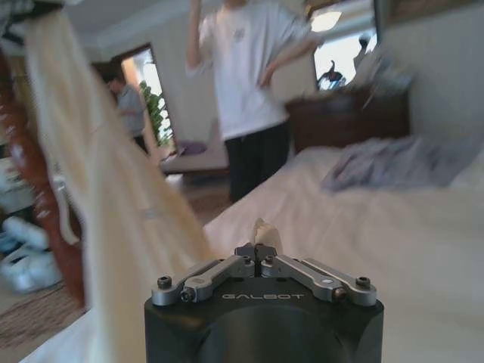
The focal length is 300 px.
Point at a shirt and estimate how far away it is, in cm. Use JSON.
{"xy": [130, 100], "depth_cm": 372.1}
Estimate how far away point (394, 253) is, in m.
0.639
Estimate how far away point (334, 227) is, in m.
0.792
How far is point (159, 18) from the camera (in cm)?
414.2
